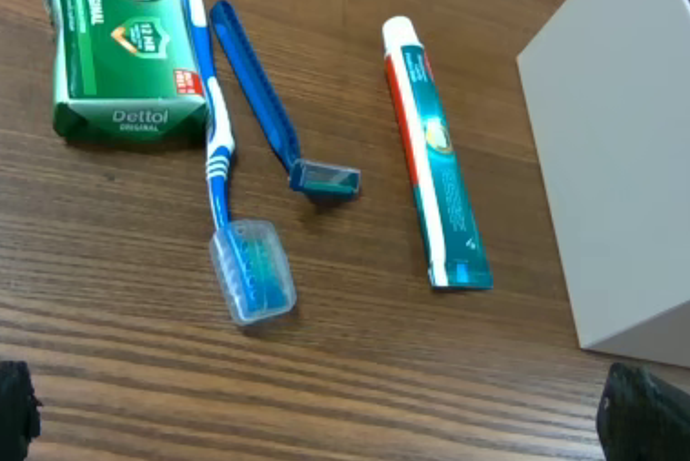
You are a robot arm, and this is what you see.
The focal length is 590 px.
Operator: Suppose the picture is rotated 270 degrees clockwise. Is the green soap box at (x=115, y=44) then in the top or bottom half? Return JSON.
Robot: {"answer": "bottom"}
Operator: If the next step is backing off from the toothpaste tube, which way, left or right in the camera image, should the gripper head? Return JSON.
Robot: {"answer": "left"}
